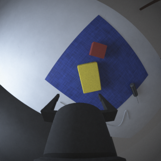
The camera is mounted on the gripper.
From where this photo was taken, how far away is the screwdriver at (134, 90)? Its depth is about 28.1 cm.
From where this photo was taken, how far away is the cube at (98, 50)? Its depth is about 21.5 cm.
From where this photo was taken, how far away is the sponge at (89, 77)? Its depth is about 25.3 cm.
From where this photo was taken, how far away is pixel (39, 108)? Its depth is about 34.3 cm.
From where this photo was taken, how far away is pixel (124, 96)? Its depth is about 31.6 cm.
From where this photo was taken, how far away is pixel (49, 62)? Its depth is about 26.9 cm.
